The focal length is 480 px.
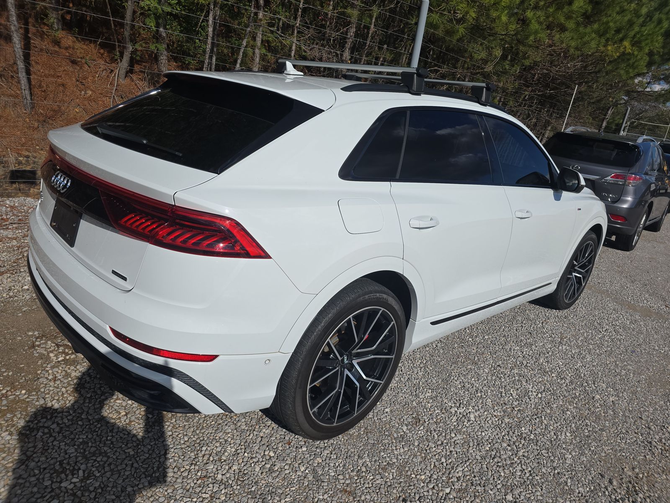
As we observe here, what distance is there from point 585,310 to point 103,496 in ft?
15.0

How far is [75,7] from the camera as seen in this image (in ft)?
41.8

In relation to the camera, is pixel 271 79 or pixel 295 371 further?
pixel 271 79

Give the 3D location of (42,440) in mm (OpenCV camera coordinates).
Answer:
(-1361, 881, 2258)

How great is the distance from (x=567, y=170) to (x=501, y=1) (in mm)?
6953

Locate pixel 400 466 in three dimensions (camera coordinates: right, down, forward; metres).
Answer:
(0.33, 1.09, 2.47)

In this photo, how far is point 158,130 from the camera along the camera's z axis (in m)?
2.26

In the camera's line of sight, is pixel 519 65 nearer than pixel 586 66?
Yes

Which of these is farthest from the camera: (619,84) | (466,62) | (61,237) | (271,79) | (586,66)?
(619,84)

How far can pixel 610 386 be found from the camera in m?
3.54

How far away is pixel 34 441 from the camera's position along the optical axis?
7.37ft

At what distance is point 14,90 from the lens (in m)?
8.89

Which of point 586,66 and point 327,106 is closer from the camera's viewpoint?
point 327,106

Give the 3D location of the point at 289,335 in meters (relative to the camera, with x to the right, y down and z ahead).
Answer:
(-0.19, 0.36, 2.06)

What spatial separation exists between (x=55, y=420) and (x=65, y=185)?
1.15 m

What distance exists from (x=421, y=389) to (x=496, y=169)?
1.56 meters

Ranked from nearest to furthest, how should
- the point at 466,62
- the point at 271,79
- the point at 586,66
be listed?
the point at 271,79
the point at 466,62
the point at 586,66

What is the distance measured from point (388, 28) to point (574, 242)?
8.02m

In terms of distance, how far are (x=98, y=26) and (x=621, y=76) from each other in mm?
16097

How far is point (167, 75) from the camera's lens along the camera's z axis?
281cm

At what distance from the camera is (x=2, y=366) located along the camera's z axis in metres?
2.70

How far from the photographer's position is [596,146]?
708 cm

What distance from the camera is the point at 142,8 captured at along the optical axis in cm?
1075
